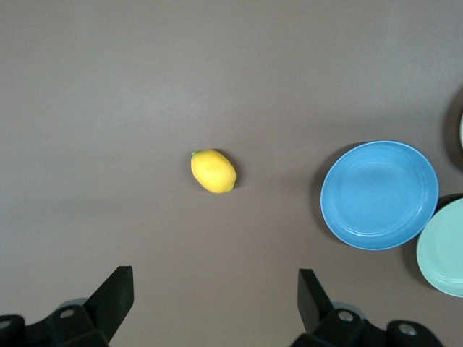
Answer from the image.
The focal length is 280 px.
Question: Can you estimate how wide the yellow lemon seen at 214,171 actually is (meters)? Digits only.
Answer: 0.076

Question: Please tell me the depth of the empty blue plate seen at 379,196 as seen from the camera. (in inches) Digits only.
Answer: 19.6

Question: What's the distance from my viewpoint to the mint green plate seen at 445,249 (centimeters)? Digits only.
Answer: 50.3

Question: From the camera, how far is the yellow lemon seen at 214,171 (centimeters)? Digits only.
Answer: 46.2

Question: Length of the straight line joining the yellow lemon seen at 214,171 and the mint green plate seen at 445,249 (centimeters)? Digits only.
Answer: 44.1

